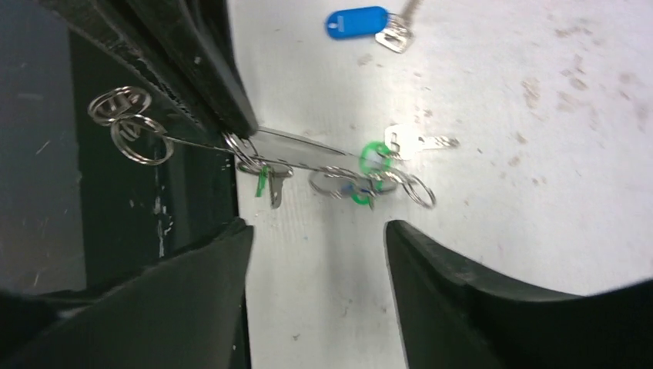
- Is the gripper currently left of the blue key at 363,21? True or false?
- True
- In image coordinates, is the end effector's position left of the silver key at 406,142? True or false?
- True
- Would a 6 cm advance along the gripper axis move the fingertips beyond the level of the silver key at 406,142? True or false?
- False
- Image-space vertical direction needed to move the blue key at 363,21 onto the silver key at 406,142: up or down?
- Down
